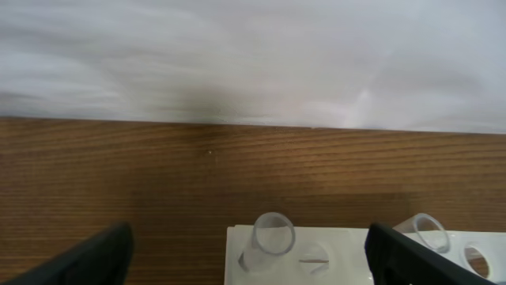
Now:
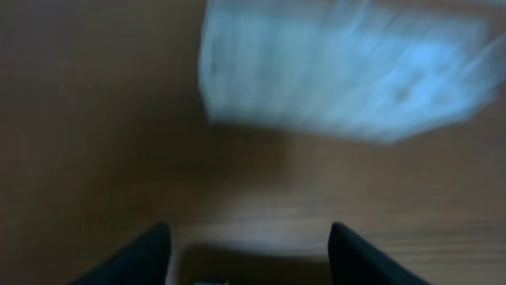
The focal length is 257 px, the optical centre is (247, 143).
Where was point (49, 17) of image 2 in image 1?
[28, 177]
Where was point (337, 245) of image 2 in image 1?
on the gripper
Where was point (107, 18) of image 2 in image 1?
[98, 169]
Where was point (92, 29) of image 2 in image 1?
[79, 185]
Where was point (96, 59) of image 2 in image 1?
[79, 224]
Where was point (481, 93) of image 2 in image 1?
out of view
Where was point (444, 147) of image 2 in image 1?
out of view
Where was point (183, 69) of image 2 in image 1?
[189, 224]
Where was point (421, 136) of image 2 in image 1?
out of view
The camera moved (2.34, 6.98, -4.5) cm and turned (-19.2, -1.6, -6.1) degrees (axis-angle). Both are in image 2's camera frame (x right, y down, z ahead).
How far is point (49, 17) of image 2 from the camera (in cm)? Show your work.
Match in image 1: (28, 177)
Lens distortion: small
With the camera's turn undone = (28, 177) rotated by (19.2, 1.6, 6.1) degrees = (37, 67)
Parallax in y = 67 - 17 = 50 px
Pixels from centre = 67 - 143 = -76 px
Depth = (focal length * move down - pixels from centre * move ahead) / parallax = (257 * 6.98 - (-76) * (-4.5)) / 50 = (1793.86 - 342) / 50 = 1451.86 / 50 = 29.0 cm
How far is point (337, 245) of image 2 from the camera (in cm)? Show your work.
Match in image 1: it moves with the camera, so can't triangulate
Depth ~ 8.5 cm
